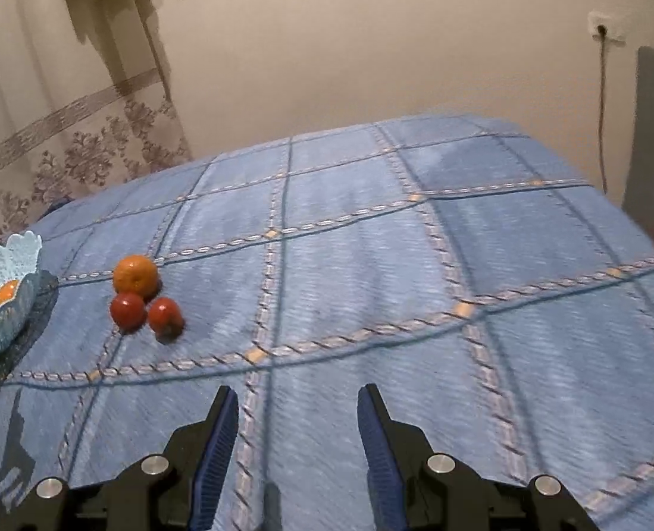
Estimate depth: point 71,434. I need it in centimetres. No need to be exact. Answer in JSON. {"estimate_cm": 18}
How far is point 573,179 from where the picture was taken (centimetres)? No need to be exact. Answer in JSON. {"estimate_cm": 30}
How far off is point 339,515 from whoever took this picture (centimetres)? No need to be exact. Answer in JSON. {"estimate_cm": 13}
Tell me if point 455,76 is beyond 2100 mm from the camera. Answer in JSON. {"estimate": false}
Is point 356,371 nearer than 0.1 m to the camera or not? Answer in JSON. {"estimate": false}
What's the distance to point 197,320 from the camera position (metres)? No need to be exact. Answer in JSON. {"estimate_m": 0.24}
